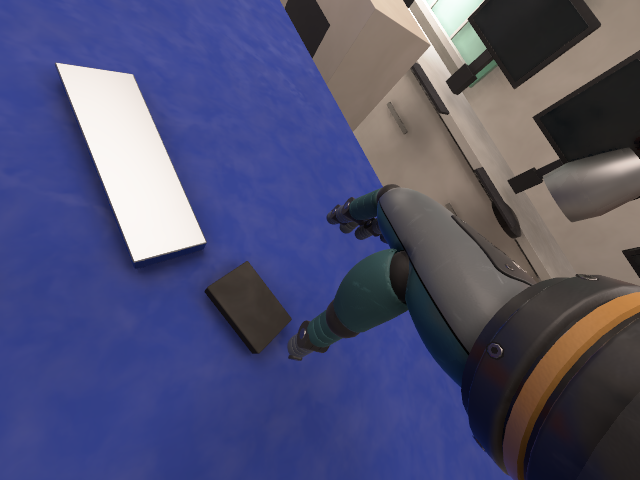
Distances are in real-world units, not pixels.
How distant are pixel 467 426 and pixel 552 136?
1.593 meters

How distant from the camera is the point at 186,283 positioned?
0.915 feet

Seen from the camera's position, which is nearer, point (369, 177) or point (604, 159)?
point (369, 177)

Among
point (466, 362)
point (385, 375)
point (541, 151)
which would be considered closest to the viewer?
point (466, 362)

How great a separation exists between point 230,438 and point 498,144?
145.94 inches

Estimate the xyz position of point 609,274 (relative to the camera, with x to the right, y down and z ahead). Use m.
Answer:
(3.099, 0.369, 2.468)

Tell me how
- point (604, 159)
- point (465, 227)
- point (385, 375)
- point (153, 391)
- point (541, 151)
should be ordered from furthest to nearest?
1. point (541, 151)
2. point (604, 159)
3. point (385, 375)
4. point (153, 391)
5. point (465, 227)

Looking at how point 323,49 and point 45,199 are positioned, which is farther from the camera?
point 323,49

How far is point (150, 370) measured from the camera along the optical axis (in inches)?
9.18

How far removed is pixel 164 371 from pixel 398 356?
1.185ft

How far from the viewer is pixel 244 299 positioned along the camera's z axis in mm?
286

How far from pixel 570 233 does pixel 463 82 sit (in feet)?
7.858

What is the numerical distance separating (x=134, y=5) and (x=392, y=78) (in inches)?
42.59

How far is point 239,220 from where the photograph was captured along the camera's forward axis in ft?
1.140

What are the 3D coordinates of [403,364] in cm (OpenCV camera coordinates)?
(15.2, 22.6, 41.8)

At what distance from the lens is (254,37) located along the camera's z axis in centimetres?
54.1

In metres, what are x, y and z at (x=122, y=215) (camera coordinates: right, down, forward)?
(-0.212, -0.026, 0.248)

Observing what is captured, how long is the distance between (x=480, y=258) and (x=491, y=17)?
79.07 inches

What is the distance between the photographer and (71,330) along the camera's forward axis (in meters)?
0.214

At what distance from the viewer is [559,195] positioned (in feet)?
3.671

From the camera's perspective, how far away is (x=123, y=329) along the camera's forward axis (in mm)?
234

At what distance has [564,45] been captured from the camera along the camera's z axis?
116.9cm

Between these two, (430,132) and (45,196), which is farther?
(430,132)
